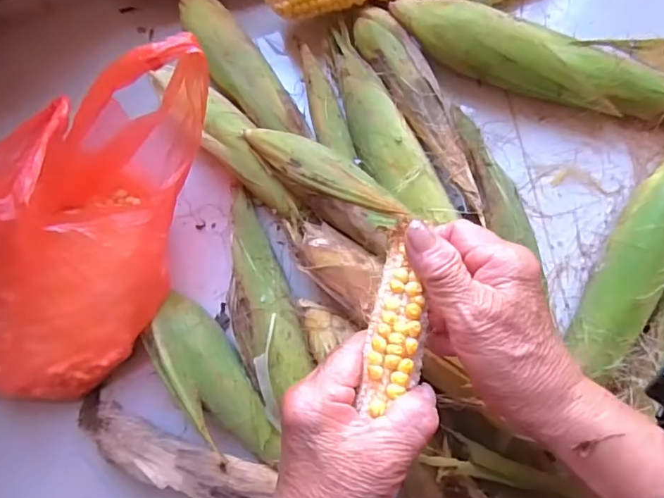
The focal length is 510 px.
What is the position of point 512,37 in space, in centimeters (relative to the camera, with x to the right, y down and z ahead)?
(14.4, -16.8, 40.3)

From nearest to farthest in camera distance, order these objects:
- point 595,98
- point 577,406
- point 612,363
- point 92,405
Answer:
1. point 577,406
2. point 612,363
3. point 595,98
4. point 92,405

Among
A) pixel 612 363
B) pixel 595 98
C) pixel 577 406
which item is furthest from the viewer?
pixel 595 98

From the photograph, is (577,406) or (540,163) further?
(540,163)

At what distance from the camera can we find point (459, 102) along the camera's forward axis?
0.457 meters

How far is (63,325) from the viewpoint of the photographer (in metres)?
0.409

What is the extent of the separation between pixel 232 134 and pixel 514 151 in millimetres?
244

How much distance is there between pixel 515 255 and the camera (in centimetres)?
25.2

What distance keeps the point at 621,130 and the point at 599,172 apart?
4.2cm

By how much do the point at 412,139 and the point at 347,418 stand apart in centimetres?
24.2

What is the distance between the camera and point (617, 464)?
0.218m

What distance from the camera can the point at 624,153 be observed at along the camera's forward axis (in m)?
0.435

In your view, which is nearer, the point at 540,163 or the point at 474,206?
the point at 474,206

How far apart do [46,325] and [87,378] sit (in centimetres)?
5.6

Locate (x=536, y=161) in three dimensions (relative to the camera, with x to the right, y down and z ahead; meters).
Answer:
(0.180, -0.076, 0.441)

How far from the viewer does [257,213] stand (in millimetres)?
455

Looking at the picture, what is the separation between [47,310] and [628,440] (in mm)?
396

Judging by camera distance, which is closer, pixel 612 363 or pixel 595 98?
pixel 612 363

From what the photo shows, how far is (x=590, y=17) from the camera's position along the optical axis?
451mm

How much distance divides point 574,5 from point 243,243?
364 mm

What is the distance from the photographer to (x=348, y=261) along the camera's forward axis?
375mm

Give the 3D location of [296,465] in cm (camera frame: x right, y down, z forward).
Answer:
(-1.6, 10.2, 23.8)

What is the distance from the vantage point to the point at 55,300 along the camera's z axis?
1.296ft
